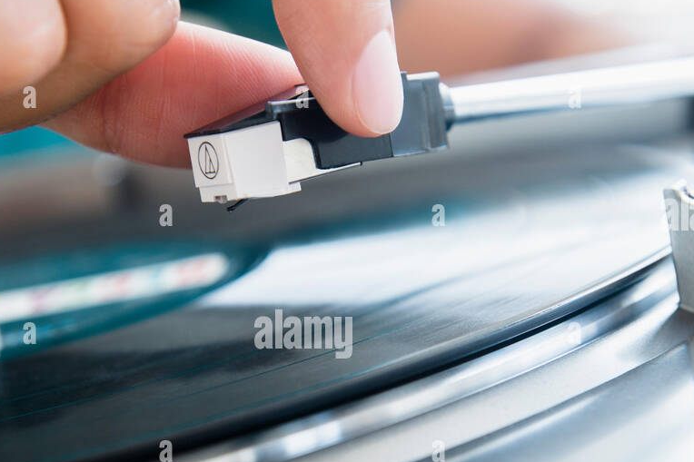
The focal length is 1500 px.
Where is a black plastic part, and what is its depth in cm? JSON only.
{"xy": [337, 139], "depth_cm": 20.6}
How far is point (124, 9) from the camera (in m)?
0.21
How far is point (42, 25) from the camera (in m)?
0.20
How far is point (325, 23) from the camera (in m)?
0.21
